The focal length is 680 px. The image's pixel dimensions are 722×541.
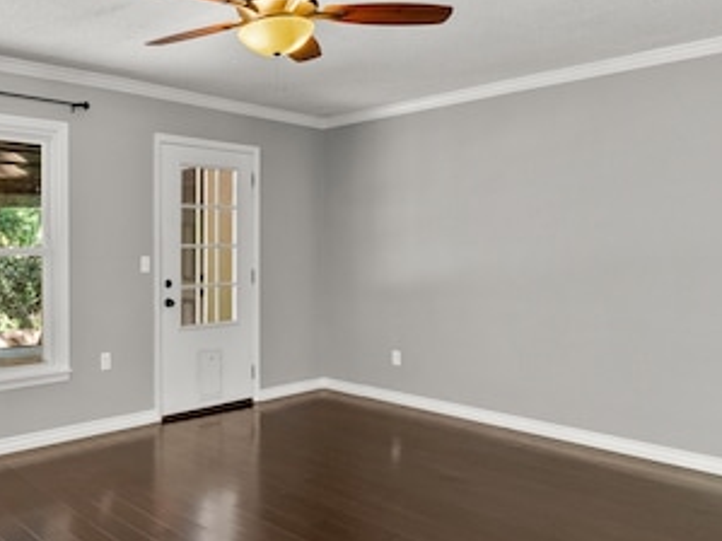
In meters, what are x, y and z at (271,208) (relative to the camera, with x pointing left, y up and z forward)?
(0.78, 0.52, 5.70)

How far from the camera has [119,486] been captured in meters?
3.49

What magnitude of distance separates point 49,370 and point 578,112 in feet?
12.6

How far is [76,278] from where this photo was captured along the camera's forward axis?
13.9 ft

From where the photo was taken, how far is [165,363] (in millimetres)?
4826

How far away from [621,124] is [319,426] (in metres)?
2.79

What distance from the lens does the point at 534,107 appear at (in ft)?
16.6

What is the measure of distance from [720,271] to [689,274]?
6.1 inches

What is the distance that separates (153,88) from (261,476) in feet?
9.02

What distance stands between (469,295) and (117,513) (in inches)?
123

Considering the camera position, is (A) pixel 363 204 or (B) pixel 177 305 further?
(A) pixel 363 204

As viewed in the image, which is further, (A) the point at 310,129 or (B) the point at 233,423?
(A) the point at 310,129

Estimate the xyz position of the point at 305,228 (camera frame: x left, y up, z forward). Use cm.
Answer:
(53, 38, 607)

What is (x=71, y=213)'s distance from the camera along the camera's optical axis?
419 cm

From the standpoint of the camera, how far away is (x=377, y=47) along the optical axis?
404 centimetres

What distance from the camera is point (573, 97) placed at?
16.0 feet

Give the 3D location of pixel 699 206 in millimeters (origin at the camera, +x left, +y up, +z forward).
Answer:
(-1879, 382, 4477)

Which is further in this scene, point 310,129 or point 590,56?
point 310,129

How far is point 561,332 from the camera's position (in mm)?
4985

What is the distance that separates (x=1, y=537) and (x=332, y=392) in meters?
3.54

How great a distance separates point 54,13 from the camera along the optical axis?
313 centimetres
